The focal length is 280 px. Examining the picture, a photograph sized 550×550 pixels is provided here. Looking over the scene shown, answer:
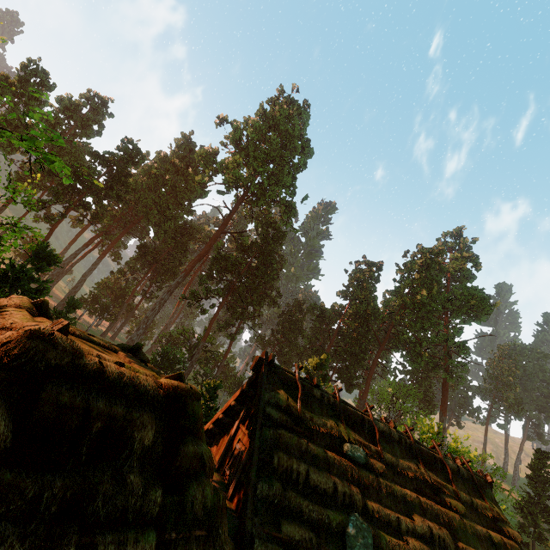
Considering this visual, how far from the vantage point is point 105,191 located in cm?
3803

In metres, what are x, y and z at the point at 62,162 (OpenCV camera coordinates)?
(-9.30, -4.90, 12.02)

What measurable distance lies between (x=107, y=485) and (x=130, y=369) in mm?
1765

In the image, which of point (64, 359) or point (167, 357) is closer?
point (64, 359)

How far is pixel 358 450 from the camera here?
9281 millimetres

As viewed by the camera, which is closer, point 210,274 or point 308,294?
point 210,274

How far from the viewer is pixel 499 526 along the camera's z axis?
10.9 metres

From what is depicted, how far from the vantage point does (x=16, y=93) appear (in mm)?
33125

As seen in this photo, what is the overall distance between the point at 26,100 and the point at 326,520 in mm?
50958

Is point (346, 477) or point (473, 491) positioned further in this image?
point (473, 491)

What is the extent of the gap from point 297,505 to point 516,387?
7936 centimetres

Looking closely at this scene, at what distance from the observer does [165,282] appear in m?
49.7

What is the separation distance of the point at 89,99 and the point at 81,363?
2207 inches

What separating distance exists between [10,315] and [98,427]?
2513 millimetres

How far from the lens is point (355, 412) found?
10.8 meters

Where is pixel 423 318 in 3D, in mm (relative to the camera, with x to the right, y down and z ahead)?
(26296, 7698, 48781)

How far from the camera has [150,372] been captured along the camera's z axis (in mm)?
5512

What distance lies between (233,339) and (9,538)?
42.0m

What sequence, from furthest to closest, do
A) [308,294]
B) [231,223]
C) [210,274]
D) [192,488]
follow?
[308,294] > [231,223] > [210,274] > [192,488]

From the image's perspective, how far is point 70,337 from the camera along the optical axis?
494 centimetres

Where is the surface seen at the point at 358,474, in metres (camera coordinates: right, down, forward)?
(2.62, 6.25, 8.60)

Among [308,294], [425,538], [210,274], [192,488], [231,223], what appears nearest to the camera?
[192,488]

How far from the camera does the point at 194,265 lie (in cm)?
4219
